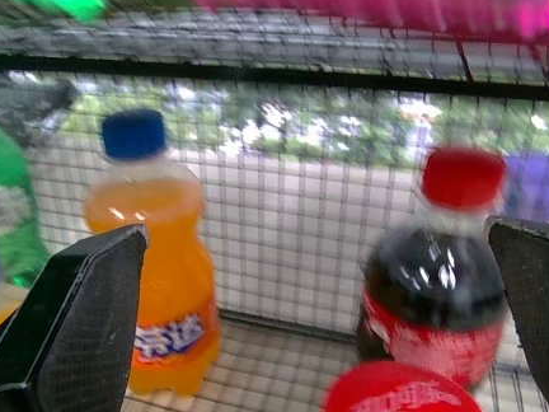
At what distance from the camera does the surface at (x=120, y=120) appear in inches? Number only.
9.2

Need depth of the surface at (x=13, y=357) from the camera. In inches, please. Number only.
2.3

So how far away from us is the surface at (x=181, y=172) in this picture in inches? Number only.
10.6

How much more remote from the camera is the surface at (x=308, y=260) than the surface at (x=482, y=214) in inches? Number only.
7.3

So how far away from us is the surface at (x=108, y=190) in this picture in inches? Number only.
9.6

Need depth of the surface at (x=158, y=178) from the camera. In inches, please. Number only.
9.9

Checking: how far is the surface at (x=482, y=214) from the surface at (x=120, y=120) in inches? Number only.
6.5

